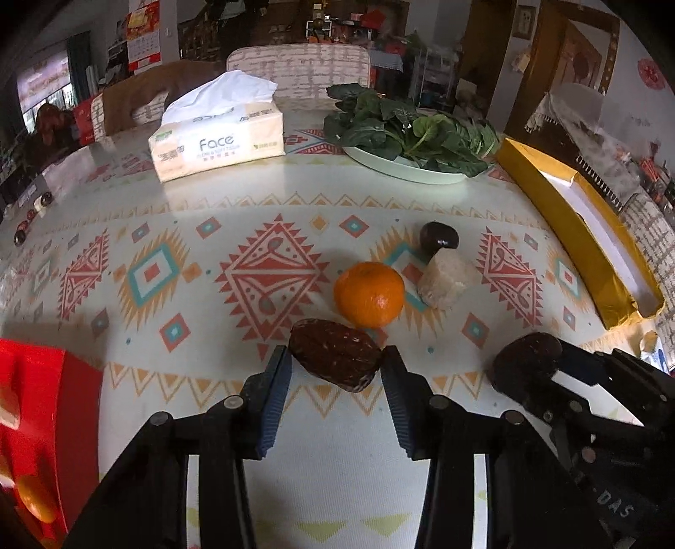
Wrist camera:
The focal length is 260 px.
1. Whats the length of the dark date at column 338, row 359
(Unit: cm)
Maybe 4.3 centimetres.
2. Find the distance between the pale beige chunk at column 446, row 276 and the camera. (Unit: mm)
Depth: 130 millimetres.
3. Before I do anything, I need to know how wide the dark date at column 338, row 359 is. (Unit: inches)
It's about 1.0 inches across.
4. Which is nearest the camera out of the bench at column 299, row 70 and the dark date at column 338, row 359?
the dark date
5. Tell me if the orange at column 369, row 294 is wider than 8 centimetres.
No.
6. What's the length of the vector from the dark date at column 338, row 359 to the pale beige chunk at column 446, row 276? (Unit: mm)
Around 72 millimetres.
